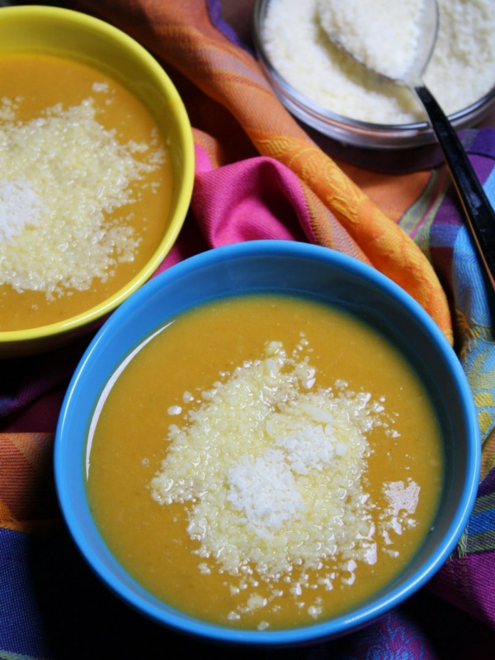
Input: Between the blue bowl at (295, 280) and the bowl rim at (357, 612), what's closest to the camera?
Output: It's the bowl rim.
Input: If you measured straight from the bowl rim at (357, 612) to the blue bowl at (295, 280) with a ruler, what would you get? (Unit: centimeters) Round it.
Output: 13 centimeters
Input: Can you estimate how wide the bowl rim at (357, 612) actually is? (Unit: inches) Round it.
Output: My estimate is 6 inches.
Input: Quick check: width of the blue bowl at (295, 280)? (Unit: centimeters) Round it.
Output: My estimate is 16 centimeters.
